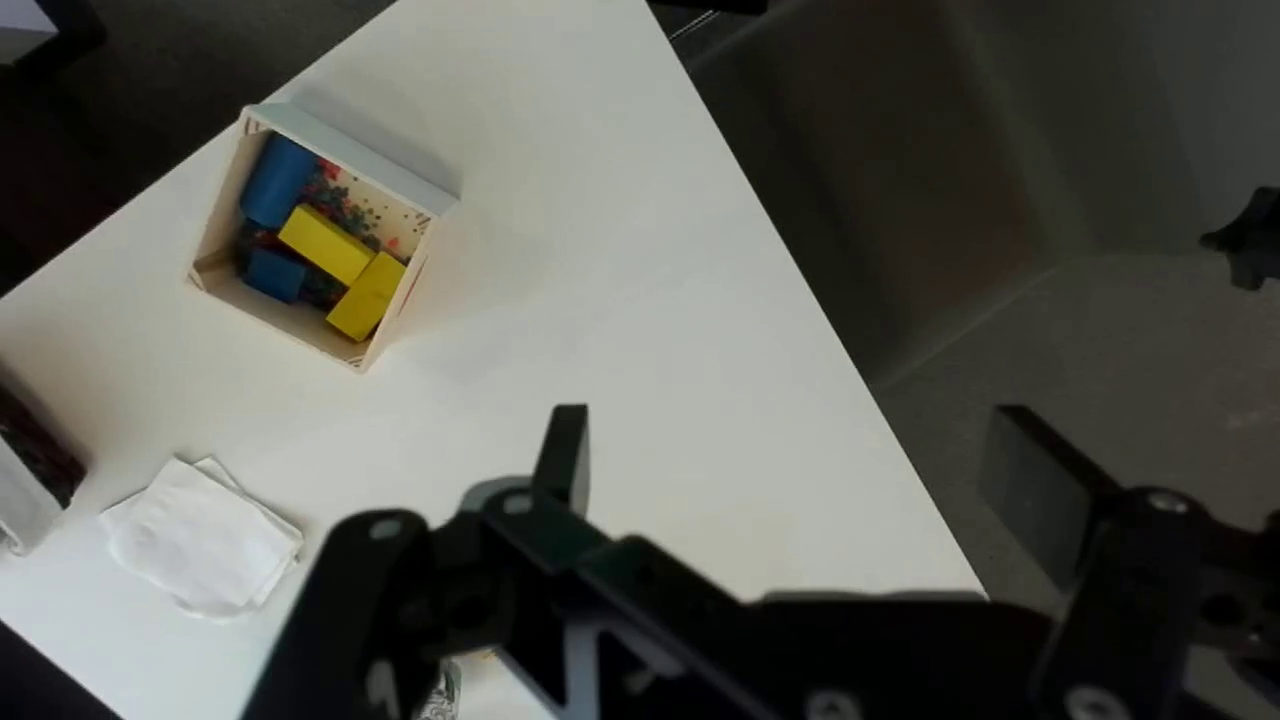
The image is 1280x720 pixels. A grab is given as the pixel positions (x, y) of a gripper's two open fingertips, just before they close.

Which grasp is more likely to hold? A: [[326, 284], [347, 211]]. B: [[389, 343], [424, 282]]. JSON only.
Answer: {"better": "A", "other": "finger_hits_object"}

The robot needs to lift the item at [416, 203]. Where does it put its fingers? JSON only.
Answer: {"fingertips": [[318, 276], [354, 217]]}

